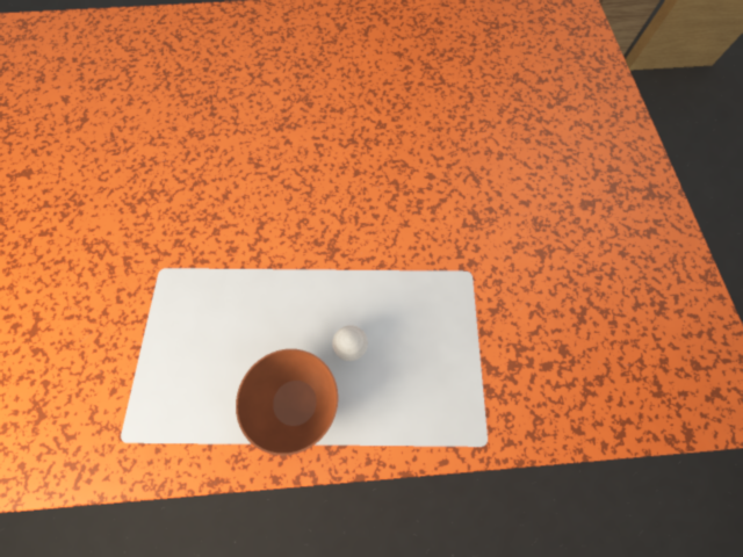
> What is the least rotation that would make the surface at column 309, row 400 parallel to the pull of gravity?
89 deg
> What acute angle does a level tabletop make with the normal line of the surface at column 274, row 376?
38 deg
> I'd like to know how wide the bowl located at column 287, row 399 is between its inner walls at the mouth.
6 in
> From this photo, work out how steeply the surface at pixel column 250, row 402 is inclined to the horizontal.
61 deg
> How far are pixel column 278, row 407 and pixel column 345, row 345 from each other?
6 in
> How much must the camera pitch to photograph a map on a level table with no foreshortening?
22 deg
